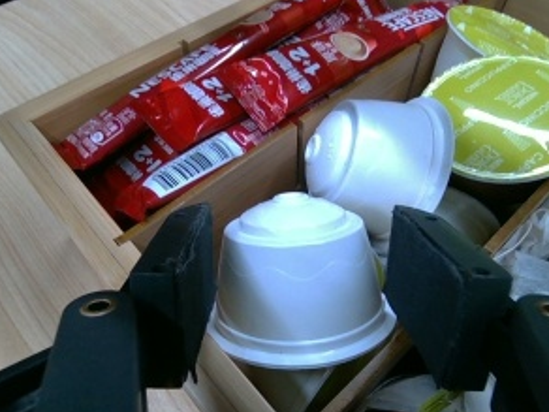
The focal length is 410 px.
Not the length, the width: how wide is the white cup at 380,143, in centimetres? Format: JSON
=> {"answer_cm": 4.4}
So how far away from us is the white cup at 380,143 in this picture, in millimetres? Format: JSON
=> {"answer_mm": 121}
